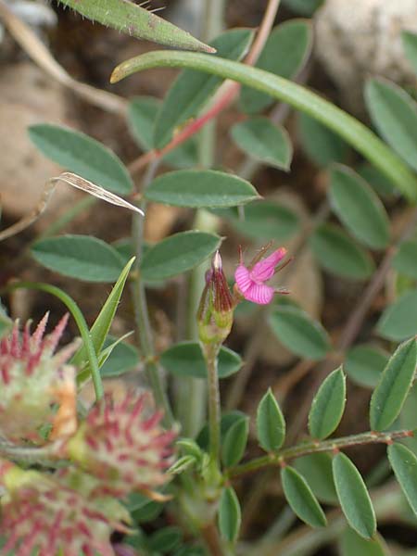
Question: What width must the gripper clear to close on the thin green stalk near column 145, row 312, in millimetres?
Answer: Probably around 1 millimetre.

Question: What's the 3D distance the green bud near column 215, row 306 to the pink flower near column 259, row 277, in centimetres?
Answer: Looks like 0.4 centimetres.

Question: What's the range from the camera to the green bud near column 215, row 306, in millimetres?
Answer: About 97 millimetres from the camera.

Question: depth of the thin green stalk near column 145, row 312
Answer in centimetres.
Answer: The thin green stalk near column 145, row 312 sits about 11.4 centimetres away.

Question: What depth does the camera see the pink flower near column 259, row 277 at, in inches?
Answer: 3.8 inches.

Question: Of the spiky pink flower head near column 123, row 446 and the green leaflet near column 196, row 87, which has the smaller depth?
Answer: The spiky pink flower head is the nearer one.

